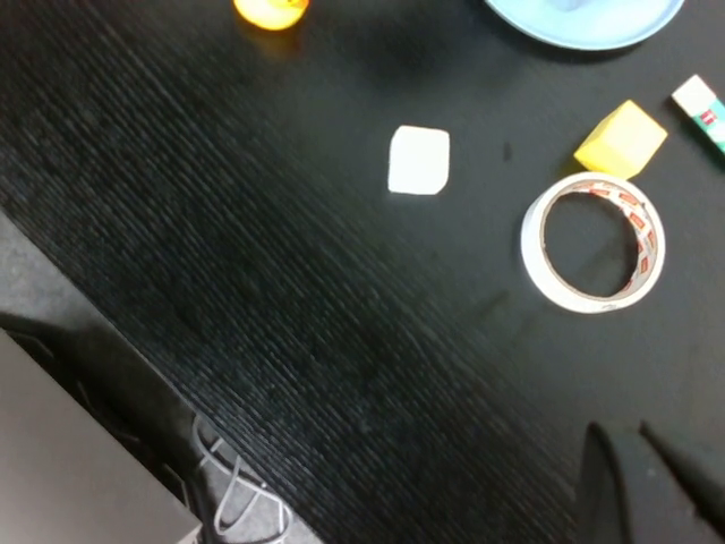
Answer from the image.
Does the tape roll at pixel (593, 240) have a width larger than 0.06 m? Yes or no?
Yes.
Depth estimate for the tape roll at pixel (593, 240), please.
46.8 cm.
